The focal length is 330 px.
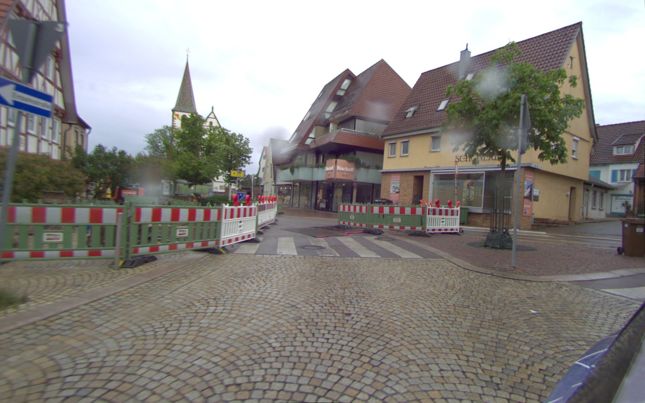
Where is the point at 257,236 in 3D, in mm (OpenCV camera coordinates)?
(-2013, 1250, 11076)

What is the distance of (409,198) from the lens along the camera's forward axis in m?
24.6

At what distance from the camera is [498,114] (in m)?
9.10

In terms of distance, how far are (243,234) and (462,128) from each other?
290 inches

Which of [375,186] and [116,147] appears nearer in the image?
[116,147]

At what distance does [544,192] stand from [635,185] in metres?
25.8

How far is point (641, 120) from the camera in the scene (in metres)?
39.1

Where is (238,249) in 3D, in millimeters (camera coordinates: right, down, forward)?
(-2004, 1242, 8326)

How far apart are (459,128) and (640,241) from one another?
17.8 ft

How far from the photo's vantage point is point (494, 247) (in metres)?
9.65

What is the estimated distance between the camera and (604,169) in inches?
1489

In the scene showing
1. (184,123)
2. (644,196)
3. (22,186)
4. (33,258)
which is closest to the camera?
(33,258)

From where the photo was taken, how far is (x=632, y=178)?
3560 cm

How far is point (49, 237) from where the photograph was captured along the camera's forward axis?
8552mm

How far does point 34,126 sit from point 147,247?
45.1 feet

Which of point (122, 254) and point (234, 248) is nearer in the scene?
point (122, 254)

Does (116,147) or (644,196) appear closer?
(116,147)

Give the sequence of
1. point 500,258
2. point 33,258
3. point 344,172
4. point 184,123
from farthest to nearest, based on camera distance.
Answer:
point 184,123 > point 344,172 > point 500,258 > point 33,258

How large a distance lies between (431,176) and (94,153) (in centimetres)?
2039

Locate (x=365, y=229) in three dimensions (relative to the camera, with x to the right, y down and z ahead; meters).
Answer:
(2.17, 1.39, 15.23)

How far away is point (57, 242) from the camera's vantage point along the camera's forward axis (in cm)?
788

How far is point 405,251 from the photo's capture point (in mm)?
8674

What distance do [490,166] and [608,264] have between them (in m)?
13.2
